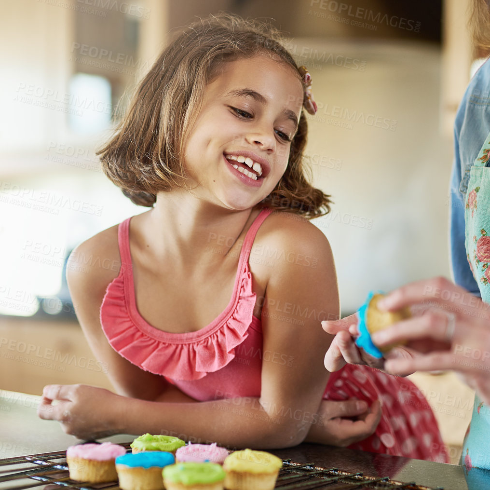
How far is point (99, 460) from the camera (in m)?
0.779
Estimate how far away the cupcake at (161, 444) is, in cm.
87.1
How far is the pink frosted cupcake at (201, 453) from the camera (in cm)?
81.5
